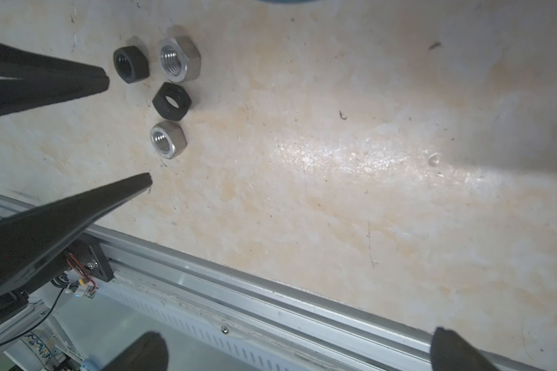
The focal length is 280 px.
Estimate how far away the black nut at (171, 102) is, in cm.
17.6
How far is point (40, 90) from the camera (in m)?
0.143
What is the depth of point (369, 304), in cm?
20.6
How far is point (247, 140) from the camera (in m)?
0.189
